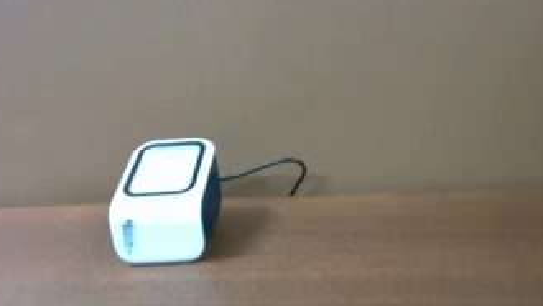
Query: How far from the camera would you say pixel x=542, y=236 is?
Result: 47.6cm
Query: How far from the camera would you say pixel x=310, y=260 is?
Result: 49.8cm
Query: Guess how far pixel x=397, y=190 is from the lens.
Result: 62.8cm
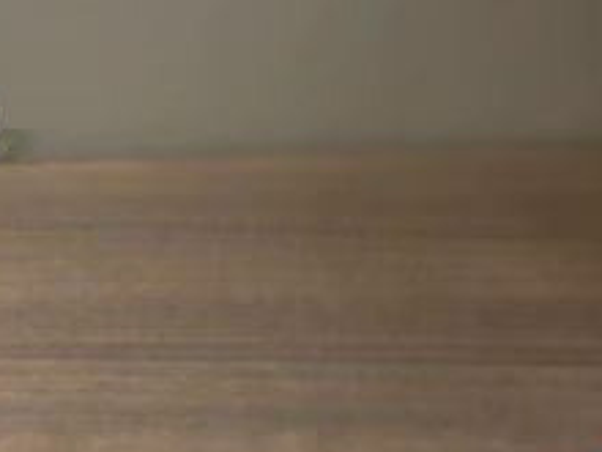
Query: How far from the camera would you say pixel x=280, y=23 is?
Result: 60.5cm
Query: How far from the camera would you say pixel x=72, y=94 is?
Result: 60.6cm
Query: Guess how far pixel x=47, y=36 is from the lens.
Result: 58.3cm
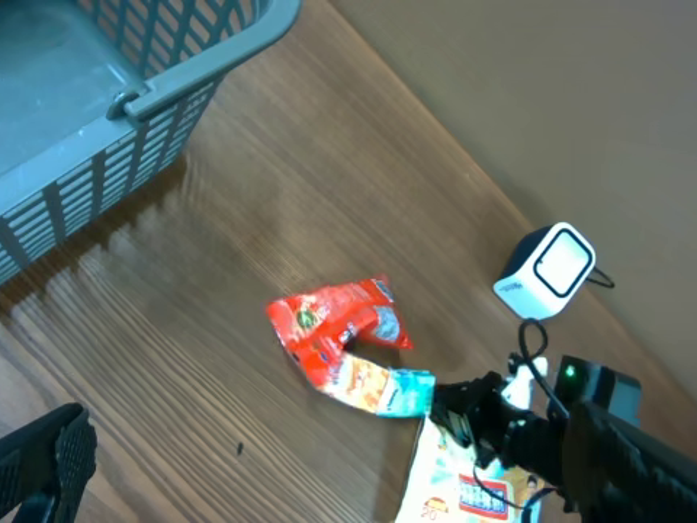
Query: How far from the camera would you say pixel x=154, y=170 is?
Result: 47.8cm
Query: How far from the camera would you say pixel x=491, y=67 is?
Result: 64.3cm
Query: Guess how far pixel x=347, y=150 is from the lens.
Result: 65.2cm
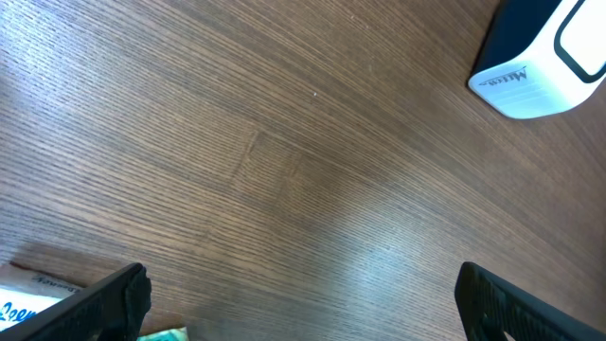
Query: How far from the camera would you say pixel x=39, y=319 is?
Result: 6.2cm
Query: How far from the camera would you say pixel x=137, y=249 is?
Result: 18.9cm
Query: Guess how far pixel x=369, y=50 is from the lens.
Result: 24.3cm
